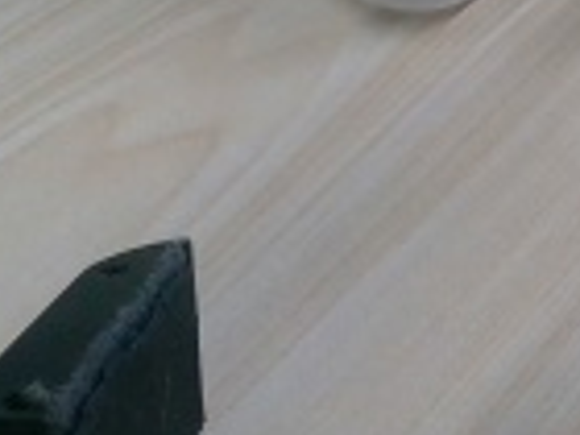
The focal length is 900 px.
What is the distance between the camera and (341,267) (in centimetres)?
18.3

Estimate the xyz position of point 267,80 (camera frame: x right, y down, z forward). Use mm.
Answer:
(-4, -31, 212)

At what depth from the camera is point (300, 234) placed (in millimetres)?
187

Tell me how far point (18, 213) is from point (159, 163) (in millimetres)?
30

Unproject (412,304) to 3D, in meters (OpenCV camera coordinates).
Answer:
(0.025, 0.017, 0.177)

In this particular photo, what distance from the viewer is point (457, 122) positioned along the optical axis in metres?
0.203

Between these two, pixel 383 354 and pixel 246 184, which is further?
pixel 246 184

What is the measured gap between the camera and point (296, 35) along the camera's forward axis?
0.220 meters

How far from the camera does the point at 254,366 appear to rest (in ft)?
0.559

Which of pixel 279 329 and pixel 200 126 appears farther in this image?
pixel 200 126

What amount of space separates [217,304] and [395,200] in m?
0.044

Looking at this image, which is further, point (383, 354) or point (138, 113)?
point (138, 113)

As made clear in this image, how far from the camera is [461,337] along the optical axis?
17.2cm

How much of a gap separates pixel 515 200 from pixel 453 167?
1.6 centimetres

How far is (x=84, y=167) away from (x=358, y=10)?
0.077 meters

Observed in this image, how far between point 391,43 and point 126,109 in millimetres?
64

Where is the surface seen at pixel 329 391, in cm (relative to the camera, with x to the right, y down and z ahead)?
(0.8, 3.2, 16.7)

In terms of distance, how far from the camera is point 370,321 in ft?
0.576

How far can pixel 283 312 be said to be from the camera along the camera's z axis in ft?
0.580

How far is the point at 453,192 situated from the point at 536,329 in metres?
0.036

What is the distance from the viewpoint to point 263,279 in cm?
18.1
